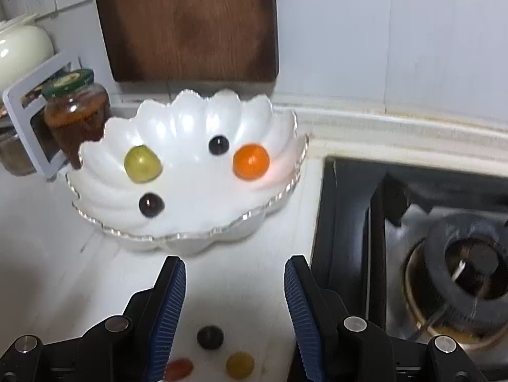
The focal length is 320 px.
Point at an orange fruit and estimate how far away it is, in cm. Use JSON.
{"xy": [251, 162], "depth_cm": 37.1}
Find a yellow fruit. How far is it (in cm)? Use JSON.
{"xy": [240, 366], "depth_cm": 21.2}
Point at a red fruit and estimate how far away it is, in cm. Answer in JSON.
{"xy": [179, 369], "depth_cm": 21.6}
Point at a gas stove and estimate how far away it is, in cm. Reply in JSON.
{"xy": [475, 273], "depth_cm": 20.4}
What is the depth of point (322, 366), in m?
0.07
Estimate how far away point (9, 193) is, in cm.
44.6
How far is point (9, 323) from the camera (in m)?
0.26
